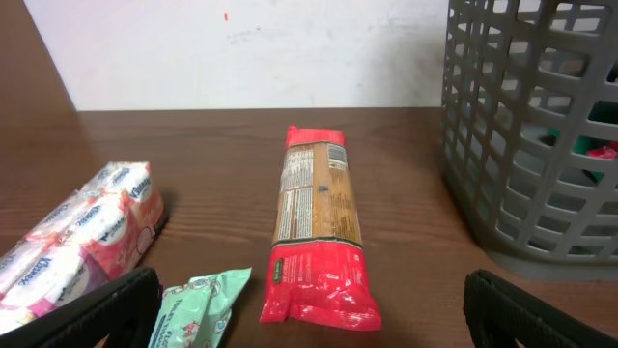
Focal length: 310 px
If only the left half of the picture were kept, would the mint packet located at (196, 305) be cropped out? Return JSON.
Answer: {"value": "no"}
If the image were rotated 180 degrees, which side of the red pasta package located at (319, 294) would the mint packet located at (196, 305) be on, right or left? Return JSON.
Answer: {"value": "right"}
